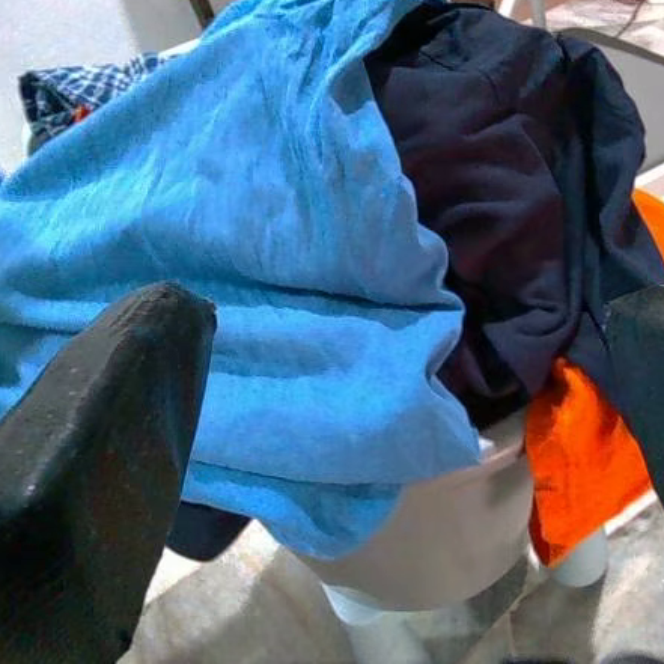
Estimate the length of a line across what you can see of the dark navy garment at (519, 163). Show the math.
Actual size ≈ 14.5 cm
Opposite edges: (483, 8), (565, 353)
Size in pixels = √((565 − 483)² + (353 − 8)²) = 355 px
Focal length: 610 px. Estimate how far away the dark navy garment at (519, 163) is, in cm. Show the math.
Distance = focal length × actual size / size in pixels = 610 × 14.5 / 355 = 24.9 cm
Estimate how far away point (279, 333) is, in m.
0.216
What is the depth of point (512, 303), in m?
0.232
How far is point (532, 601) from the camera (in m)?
0.743
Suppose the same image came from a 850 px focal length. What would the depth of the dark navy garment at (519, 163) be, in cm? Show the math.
Distance = focal length × actual size / size in pixels = 850 × 14.5 / 355 = 34.7 cm
